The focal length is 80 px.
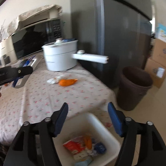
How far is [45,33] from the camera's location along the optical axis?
495 mm

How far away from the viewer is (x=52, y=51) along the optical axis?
39.2cm

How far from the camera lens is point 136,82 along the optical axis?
546 mm

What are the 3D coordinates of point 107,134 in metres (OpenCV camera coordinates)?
(0.084, 0.181, 0.224)

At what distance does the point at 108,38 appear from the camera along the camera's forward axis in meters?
0.407

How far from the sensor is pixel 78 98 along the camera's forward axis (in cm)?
29.7

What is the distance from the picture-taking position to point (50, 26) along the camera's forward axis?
1.543 feet

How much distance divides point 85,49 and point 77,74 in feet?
1.023

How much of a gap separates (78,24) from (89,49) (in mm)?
309

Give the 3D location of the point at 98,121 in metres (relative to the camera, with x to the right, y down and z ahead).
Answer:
(0.055, 0.145, 0.265)

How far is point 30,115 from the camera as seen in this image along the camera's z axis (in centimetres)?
22.9

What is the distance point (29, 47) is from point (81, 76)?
1.703 ft

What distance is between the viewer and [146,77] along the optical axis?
1.485 ft

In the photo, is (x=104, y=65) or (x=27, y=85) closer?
(x=27, y=85)

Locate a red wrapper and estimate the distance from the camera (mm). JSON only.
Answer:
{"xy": [74, 145], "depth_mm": 320}

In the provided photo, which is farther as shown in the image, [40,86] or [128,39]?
[128,39]

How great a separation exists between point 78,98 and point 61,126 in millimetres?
212
